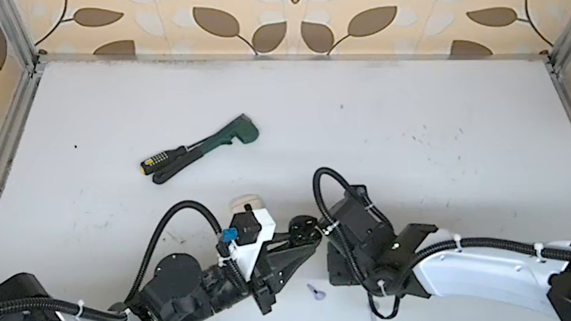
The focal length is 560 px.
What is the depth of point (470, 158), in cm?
105.8
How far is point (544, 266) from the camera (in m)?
0.509
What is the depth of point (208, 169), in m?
1.068
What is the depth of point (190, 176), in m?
1.043
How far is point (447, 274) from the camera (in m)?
0.590
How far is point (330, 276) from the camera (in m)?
0.820
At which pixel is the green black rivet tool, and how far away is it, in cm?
(242, 129), 108.7 cm
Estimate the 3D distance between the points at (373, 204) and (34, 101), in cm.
74.4
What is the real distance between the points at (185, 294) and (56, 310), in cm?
16.2
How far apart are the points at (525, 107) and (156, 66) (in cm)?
78.0
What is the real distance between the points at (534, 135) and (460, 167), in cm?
17.6
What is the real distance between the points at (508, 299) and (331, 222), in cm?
23.2
